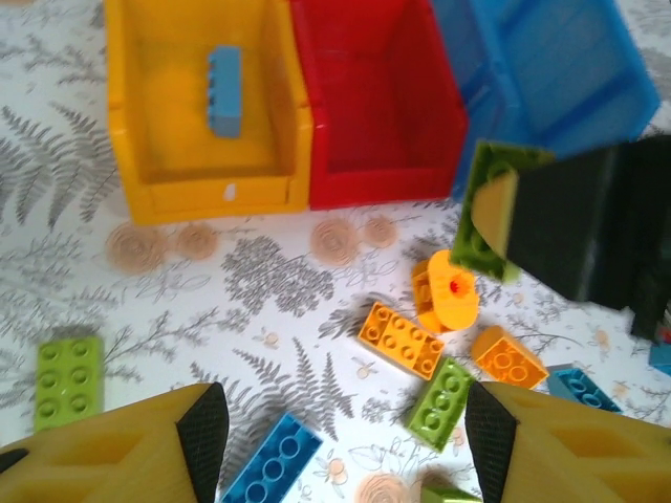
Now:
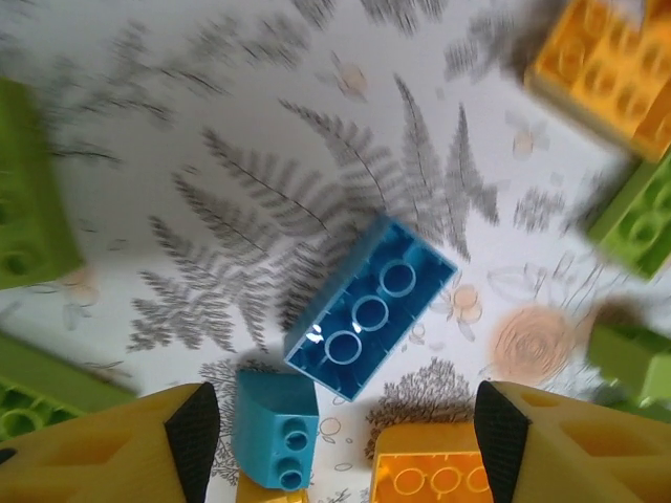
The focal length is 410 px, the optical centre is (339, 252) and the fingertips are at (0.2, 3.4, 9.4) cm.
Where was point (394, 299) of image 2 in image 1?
[287, 460]
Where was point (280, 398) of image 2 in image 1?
out of view
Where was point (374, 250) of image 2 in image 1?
[276, 430]
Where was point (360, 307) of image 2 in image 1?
[267, 465]
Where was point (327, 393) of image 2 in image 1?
out of view
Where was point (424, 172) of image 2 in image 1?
[309, 388]
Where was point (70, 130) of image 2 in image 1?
[119, 362]
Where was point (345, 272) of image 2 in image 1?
[259, 445]
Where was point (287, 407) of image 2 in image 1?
out of view
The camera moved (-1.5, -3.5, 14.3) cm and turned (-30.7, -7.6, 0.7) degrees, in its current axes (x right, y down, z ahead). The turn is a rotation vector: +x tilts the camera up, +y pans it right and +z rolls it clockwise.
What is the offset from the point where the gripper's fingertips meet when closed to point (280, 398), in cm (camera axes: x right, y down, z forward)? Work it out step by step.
Same point in image 1: out of view, so can't triangulate
Estimated depth ≈ 15.2 cm
Right of the camera = (x - centre x) * depth / focal length = (280 - 339) * 15.2 / 410 = -2.2 cm
Down from the camera = (y - centre y) * depth / focal length = (398 - 252) * 15.2 / 410 = 5.4 cm
Offset = (right, down, depth) - fingertips = (-2.2, 5.4, 15.2) - (0.2, 3.4, 9.4) = (-2.4, 2.0, 5.8) cm
Would closing now pinch that exact spot? no
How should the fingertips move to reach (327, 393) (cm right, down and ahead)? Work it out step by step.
Same point in image 1: out of view, so can't triangulate
Estimated depth ≈ 17.6 cm
Right of the camera = (x - centre x) * depth / focal length = (327 - 339) * 17.6 / 410 = -0.5 cm
Down from the camera = (y - centre y) * depth / focal length = (393 - 252) * 17.6 / 410 = 6.1 cm
Offset = (right, down, depth) - fingertips = (-0.5, 6.1, 17.6) - (0.2, 3.4, 9.4) = (-0.7, 2.7, 8.2) cm
Would closing now pinch that exact spot? no
